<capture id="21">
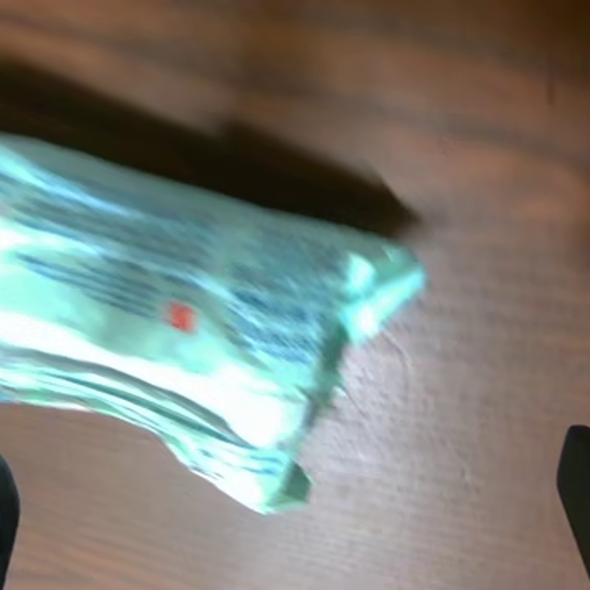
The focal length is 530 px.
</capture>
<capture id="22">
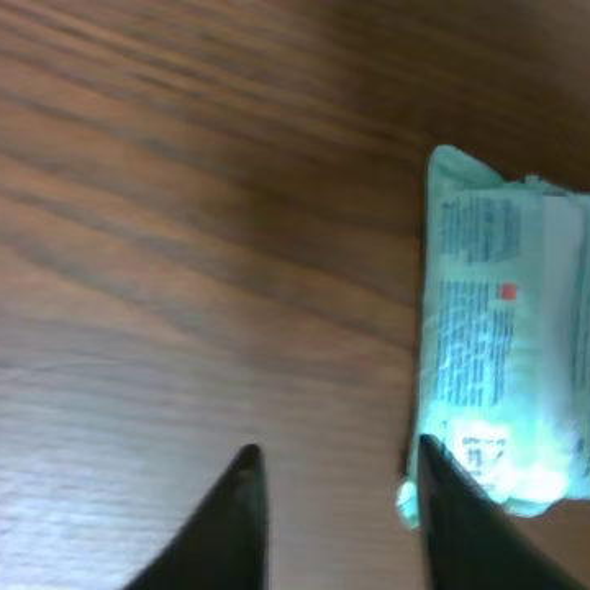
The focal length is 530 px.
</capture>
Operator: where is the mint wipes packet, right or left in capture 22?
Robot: Right
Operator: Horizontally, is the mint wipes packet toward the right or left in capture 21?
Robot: Left
